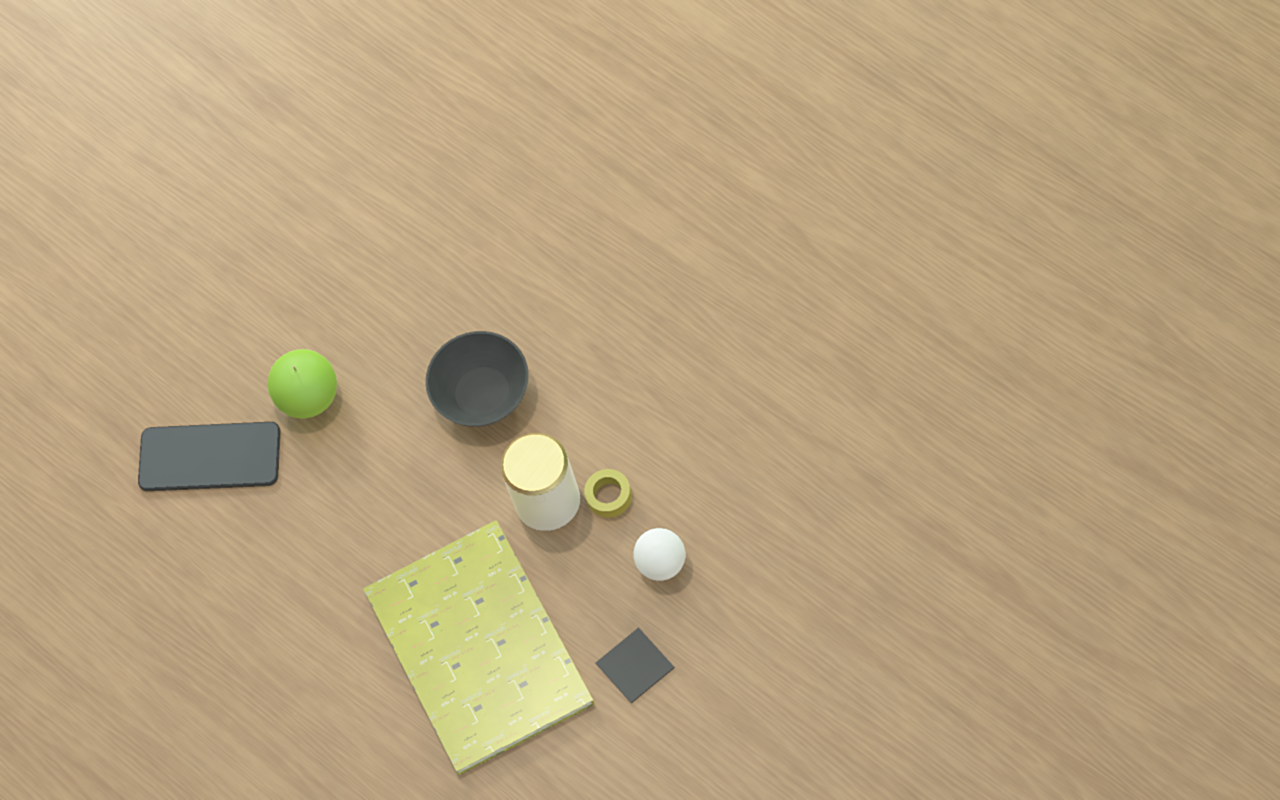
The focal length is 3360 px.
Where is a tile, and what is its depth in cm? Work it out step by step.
Pixel: (634, 665)
Edges: (613, 683), (656, 647)
Size in pixels = sqrt((656 - 613)^2 + (683 - 647)^2) = 56 px
Physical size: about 6.1 cm
Distance from the camera = focal length * physical size / size in pixels = 3360 * 6.1 / 56 = 366.0 cm
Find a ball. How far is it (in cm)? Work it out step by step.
Pixel: (659, 554)
Edges: (634, 555), (684, 555)
Size in pixels = 684 - 634 = 50 px
Physical size: about 5.4 cm
Distance from the camera = focal length * physical size / size in pixels = 3360 * 5.4 / 50 = 362.9 cm
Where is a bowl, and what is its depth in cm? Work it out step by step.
Pixel: (477, 378)
Edges: (426, 379), (527, 379)
Size in pixels = 527 - 426 = 101 px
Physical size: about 11.4 cm
Distance from the camera = focal length * physical size / size in pixels = 3360 * 11.4 / 101 = 379.2 cm
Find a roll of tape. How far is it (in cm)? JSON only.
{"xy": [612, 506], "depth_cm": 371.4}
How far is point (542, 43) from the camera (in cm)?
399.4
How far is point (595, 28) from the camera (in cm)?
399.4
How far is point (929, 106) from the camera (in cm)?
389.8
